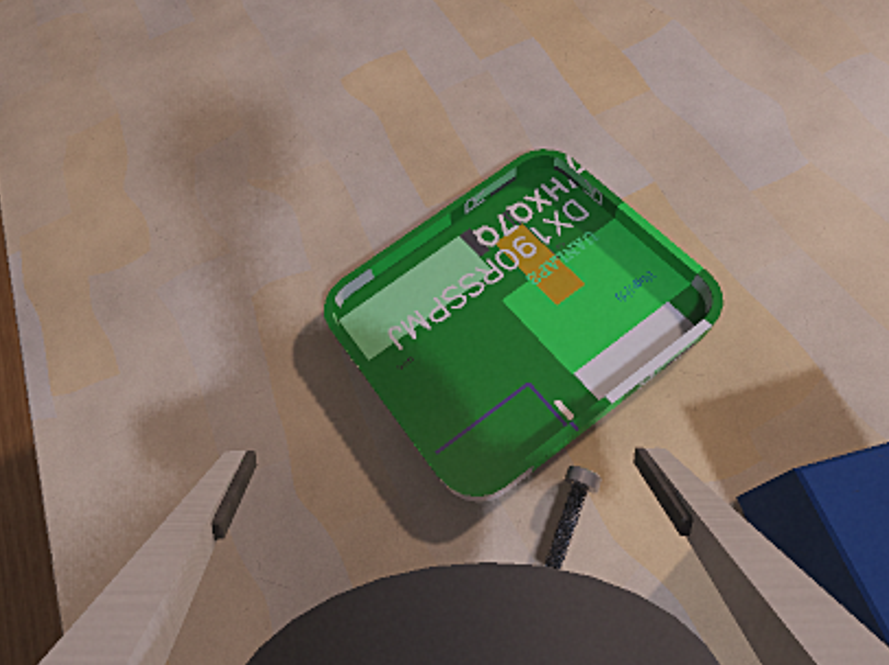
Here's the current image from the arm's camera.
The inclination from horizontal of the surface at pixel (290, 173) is 0 deg.
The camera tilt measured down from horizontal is 64 deg.
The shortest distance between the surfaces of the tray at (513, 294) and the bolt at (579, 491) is 7 millimetres.
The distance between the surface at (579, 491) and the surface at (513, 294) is 79 millimetres.
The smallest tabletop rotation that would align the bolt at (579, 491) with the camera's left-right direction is 67 deg.
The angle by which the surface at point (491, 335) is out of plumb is 90 deg.
